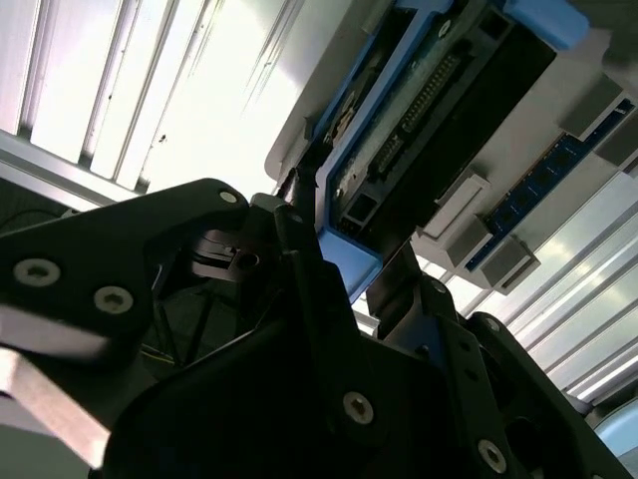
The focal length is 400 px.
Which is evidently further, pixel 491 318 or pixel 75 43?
pixel 75 43

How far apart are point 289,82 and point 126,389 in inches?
8.55

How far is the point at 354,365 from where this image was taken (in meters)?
0.070

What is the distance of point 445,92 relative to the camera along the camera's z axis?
0.315 ft

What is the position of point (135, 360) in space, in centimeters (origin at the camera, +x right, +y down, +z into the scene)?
(-3.0, 2.1, 6.6)

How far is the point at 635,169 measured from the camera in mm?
239

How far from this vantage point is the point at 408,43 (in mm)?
117

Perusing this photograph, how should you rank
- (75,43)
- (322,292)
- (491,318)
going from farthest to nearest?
(75,43)
(491,318)
(322,292)

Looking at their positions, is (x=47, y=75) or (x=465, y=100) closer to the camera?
(x=465, y=100)

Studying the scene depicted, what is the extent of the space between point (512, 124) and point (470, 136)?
0.178 m

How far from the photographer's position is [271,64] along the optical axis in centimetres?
23.7

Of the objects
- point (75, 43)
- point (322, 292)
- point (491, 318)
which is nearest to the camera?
point (322, 292)

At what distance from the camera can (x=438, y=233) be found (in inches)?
11.02

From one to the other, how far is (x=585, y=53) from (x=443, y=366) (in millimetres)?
233

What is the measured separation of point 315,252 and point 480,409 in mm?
50

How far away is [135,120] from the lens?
0.255 m

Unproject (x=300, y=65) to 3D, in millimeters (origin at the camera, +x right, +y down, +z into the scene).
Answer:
(-10, -103, 237)

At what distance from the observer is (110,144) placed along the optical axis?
263 millimetres

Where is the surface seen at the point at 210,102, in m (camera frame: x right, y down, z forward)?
(-0.067, -0.085, 0.249)

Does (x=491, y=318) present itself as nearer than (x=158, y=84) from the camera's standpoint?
Yes

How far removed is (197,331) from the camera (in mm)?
1236

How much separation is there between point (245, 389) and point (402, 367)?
3.6cm

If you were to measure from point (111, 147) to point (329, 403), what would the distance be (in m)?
0.262
